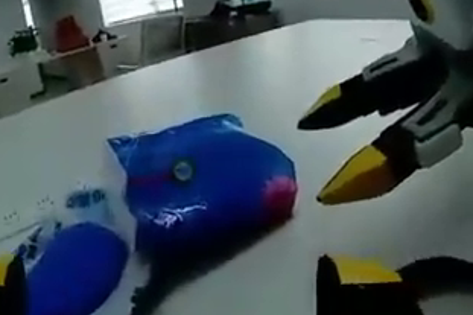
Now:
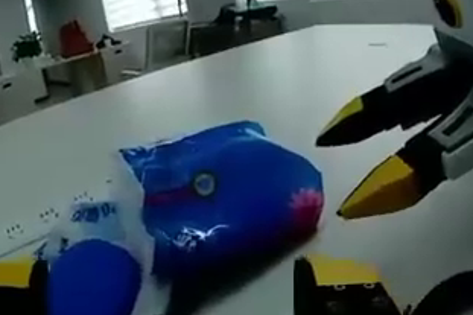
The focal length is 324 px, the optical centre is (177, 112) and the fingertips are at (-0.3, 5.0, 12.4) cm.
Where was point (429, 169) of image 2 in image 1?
[402, 158]
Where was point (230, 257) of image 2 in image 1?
[209, 236]
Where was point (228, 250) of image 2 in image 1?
[207, 229]
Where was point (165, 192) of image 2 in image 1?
[146, 177]
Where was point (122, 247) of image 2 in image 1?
[110, 229]
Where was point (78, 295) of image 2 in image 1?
[68, 273]
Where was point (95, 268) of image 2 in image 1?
[84, 248]
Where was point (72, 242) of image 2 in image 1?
[65, 226]
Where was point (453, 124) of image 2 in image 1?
[426, 115]
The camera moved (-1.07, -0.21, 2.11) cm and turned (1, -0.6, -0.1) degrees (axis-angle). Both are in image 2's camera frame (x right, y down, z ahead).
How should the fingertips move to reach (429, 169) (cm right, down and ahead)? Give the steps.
Match in image 1: (402, 158)
Lens distortion: too large to triangulate
Depth ≈ 13.7 cm
Right of the camera ≈ 14.0 cm
Down from the camera ≈ 3.2 cm
Offset = (right, down, depth) − fingertips = (14.0, 3.2, 13.7) − (-0.3, 5.0, 12.4) = (14.3, -1.8, 1.3) cm
Between the fingers? no
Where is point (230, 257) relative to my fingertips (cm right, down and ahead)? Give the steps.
Match in image 1: (209, 236)
Lens distortion: too large to triangulate
Depth ≈ 19.9 cm
Right of the camera ≈ 3.5 cm
Down from the camera ≈ 9.7 cm
Offset = (right, down, depth) − fingertips = (3.5, 9.7, 19.9) − (-0.3, 5.0, 12.4) = (3.8, 4.7, 7.5) cm
Between the fingers? no
